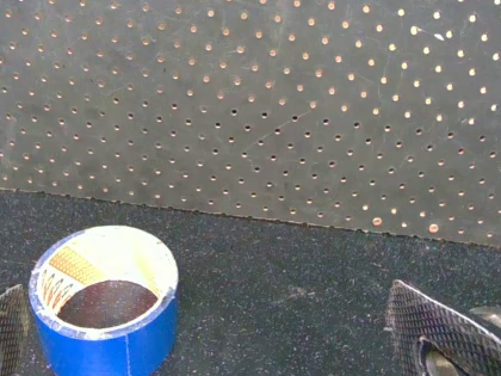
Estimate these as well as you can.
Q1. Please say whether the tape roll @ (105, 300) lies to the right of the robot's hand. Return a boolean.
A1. False

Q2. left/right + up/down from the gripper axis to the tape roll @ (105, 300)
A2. Left by 7.7 centimeters, down by 14.5 centimeters.

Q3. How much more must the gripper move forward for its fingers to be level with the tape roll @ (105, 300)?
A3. 13.1 centimeters.

